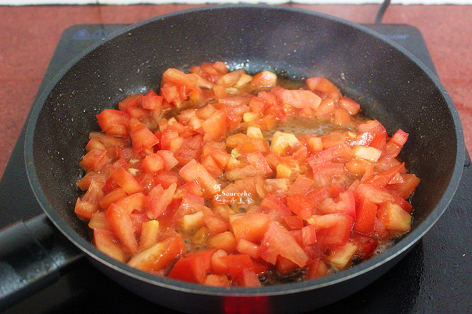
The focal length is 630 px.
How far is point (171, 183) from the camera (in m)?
0.51
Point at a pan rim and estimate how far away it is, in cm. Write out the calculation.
Position in the image: (235, 290)
Edges: (28, 172), (456, 186)
Span in the image = √((456 − 28)² + (186 − 172)²) = 428 px
Real span ≈ 27.0 cm
Depth = focal length × real span / span in the image = 630 × 27.0 / 428 = 39.7 cm
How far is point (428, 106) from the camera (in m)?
0.54
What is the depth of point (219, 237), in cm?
47.2
